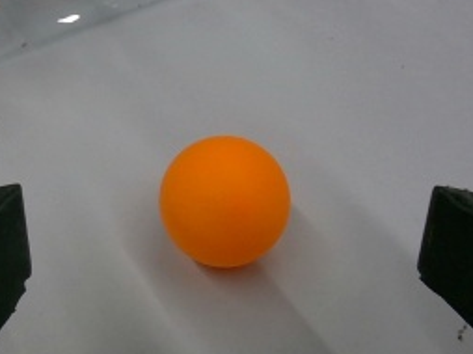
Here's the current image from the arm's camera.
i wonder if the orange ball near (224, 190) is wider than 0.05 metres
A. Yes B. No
B
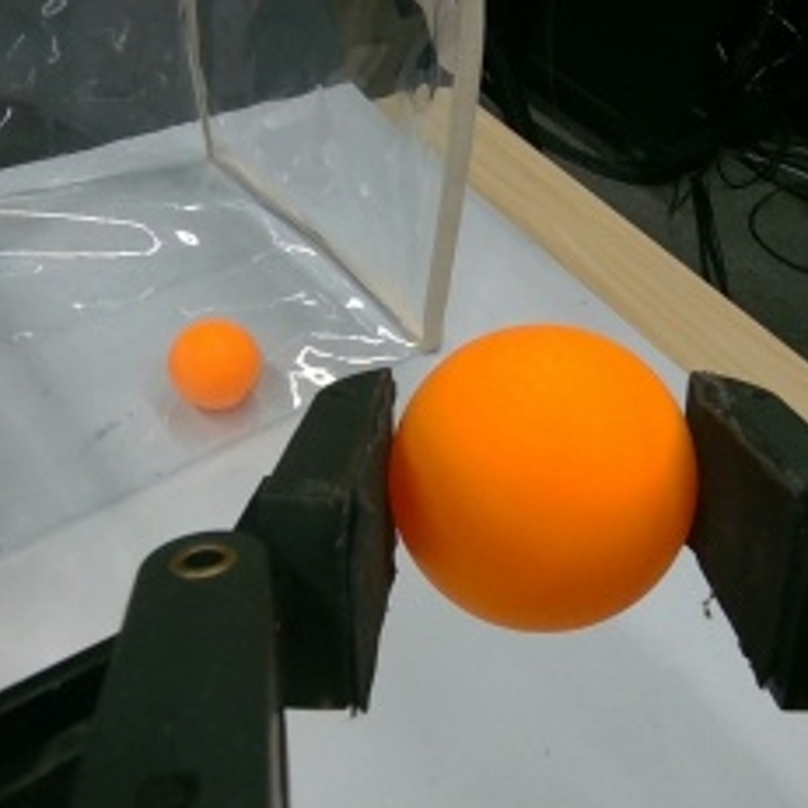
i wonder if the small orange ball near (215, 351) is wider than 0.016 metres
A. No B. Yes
B
